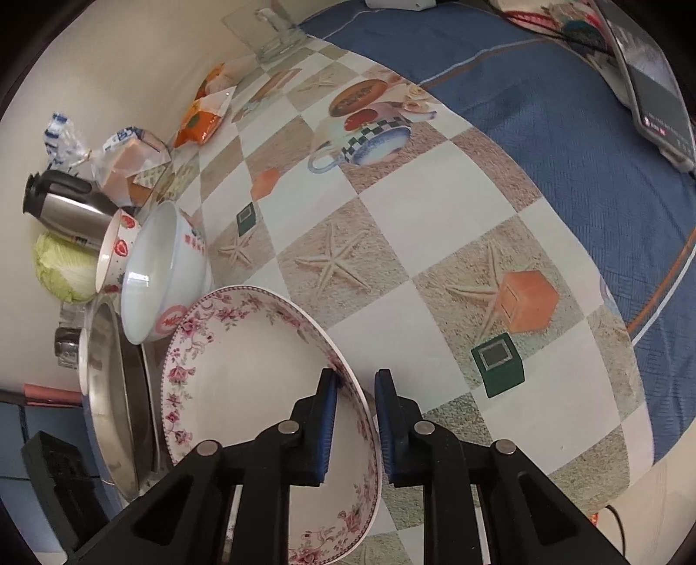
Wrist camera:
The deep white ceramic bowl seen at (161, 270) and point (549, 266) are 28.9cm apart.
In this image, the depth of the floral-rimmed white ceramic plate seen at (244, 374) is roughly 15.8cm.
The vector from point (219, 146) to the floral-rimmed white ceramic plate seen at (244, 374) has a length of 26.1cm.
